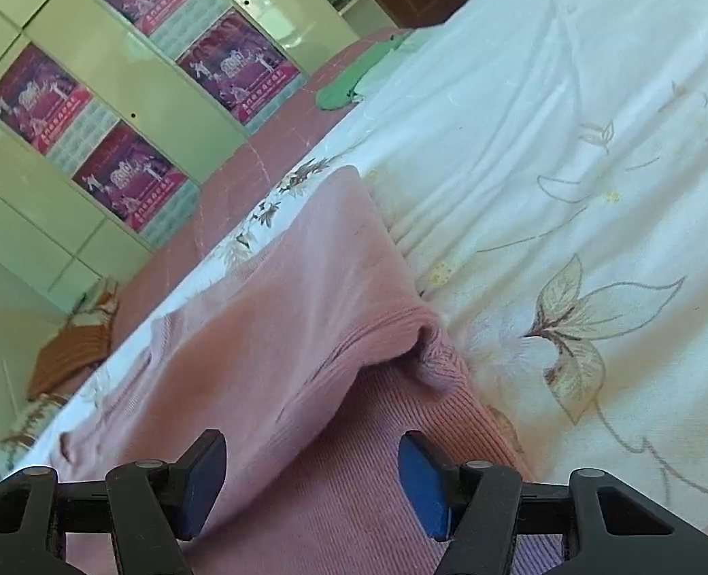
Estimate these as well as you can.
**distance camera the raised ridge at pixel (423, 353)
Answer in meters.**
About 0.165 m.

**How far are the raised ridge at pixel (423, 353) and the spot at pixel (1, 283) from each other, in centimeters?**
About 253.2 cm.

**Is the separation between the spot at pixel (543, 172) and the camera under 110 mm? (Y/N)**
N.

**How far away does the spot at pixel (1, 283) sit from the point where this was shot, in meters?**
About 2.035 m.

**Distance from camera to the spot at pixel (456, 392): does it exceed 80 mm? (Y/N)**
Y.

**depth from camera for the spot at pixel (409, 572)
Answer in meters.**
About 0.118 m.

